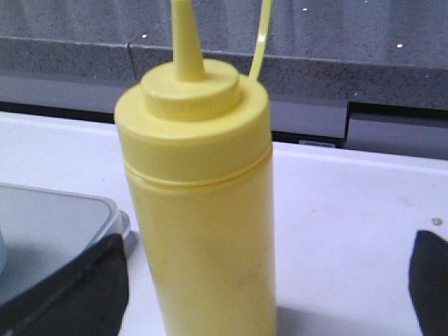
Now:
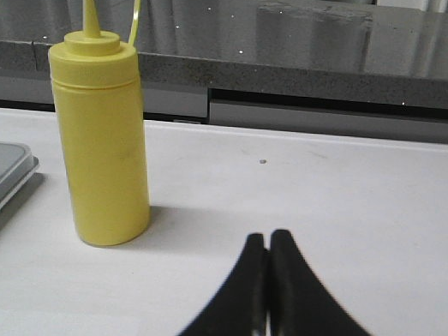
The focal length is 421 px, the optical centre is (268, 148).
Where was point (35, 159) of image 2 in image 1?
[124, 216]
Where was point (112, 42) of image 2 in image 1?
[226, 90]
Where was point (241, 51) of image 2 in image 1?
[399, 45]
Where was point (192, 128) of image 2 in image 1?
[325, 155]
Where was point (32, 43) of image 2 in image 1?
[127, 46]
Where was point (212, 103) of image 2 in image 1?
[352, 119]
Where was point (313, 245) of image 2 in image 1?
out of view
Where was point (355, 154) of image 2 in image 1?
out of view
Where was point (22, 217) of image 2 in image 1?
hidden
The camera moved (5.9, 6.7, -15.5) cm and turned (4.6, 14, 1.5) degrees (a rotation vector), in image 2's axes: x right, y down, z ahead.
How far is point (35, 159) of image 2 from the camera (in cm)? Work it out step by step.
In image 1: (124, 216)
Lens distortion: small
With the camera's turn undone = (124, 216) rotated by (-4.6, -14, -1.5) degrees = (-6, 268)
Shift in y = 268 - 159 = 109 px
Pixels from centre = 268 - 148 = 120 px
Depth = (focal length * move down - pixels from centre * move ahead) / shift = (421 * 6.7 - 120 * (-15.5)) / 109 = (2820.7 - (-1860)) / 109 = 4680.7 / 109 = 42.9 cm
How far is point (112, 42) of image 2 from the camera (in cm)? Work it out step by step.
In image 1: (226, 90)
Lens distortion: small
With the camera's turn undone = (226, 90) rotated by (-4.6, -14, -1.5) degrees = (117, 125)
Shift in y = 125 - 42 = 83 px
Pixels from centre = 125 - 148 = -23 px
Depth = (focal length * move down - pixels from centre * move ahead) / shift = (421 * 6.7 - (-23) * (-15.5)) / 83 = (2820.7 - 356.5) / 83 = 2464.2 / 83 = 29.7 cm
